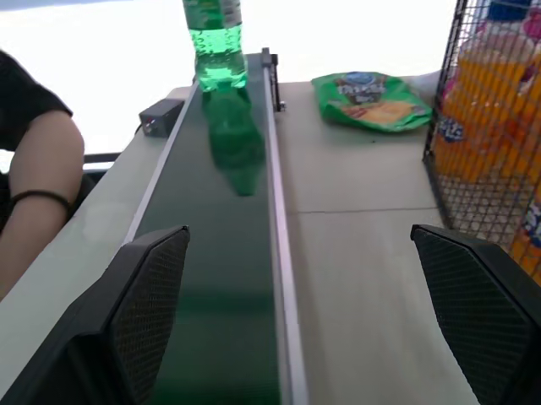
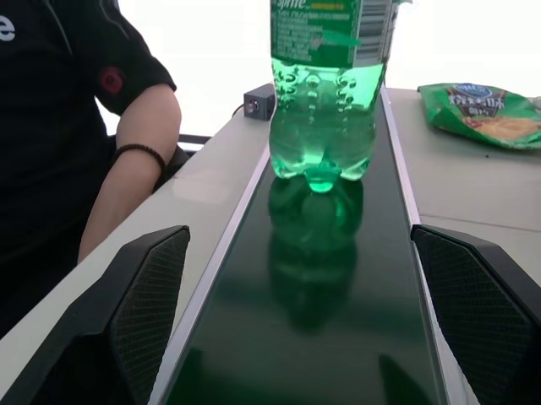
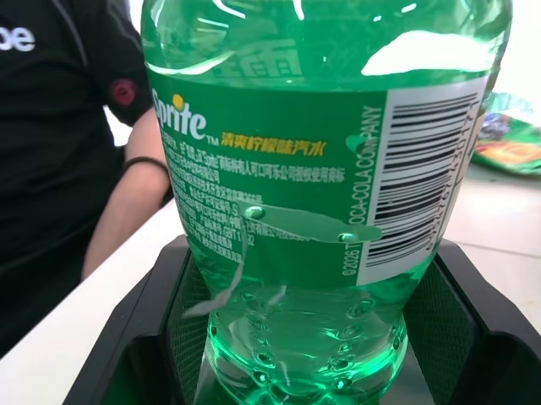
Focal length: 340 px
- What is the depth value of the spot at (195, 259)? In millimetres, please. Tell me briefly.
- Looks like 72mm.
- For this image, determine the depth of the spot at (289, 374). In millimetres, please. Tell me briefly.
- Somewhere near 76mm.
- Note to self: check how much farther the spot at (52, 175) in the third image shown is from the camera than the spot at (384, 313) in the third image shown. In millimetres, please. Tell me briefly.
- About 379mm.
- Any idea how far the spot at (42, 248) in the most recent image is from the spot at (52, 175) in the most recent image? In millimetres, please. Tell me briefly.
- roughly 99mm
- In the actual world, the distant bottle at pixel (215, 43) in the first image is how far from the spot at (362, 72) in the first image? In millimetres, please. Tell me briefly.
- About 241mm, straight-line.
